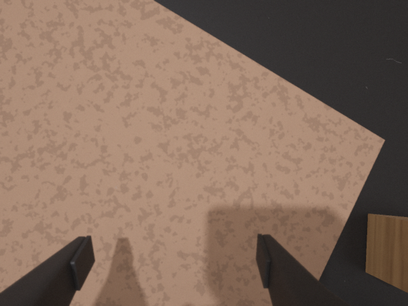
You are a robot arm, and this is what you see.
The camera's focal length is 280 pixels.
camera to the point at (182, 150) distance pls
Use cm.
13.8

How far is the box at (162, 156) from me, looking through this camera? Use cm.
13.6

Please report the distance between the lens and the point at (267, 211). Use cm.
14.0

